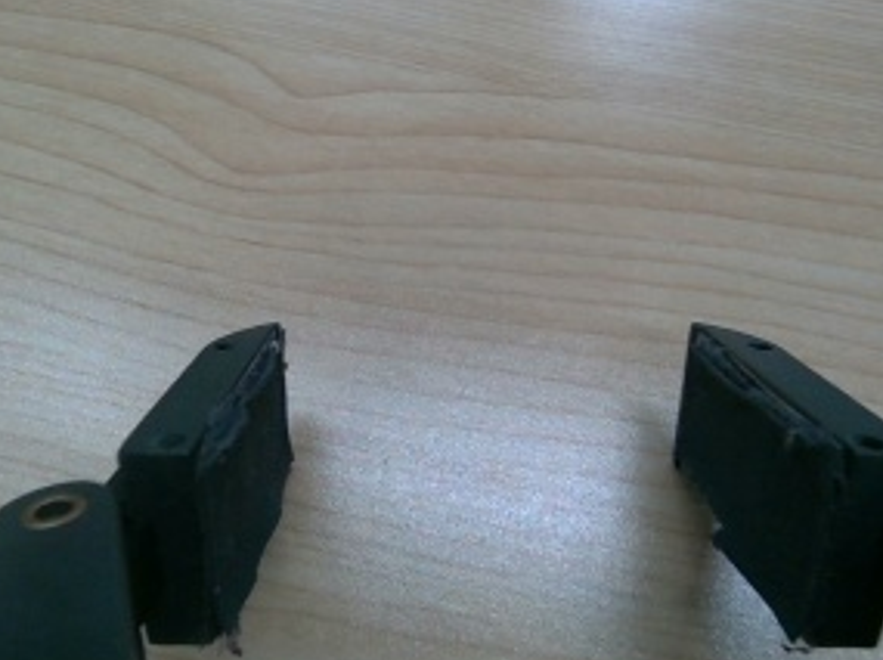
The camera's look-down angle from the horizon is 60°.
